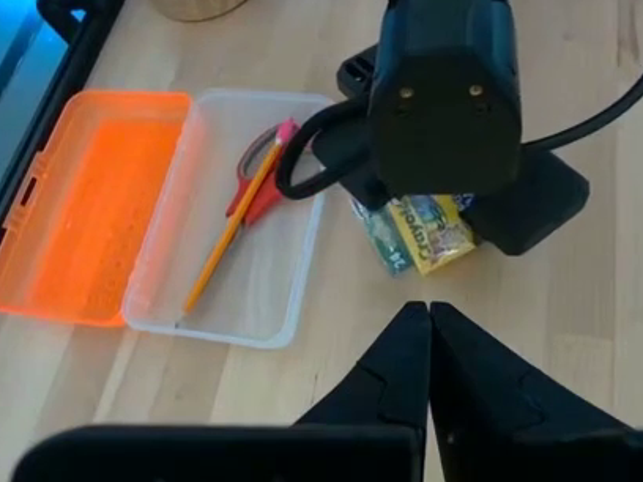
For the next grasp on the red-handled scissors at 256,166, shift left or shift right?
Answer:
Left
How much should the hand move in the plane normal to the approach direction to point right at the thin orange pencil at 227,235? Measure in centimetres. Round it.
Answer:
Left 14 cm / down 8 cm
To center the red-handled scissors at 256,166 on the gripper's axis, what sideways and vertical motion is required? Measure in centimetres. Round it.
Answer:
Left 12 cm / down 4 cm
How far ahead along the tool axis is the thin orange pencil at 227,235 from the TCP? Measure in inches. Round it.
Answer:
Approx. 12 in
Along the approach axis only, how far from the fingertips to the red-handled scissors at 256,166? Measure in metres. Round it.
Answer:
Approx. 0.35 m
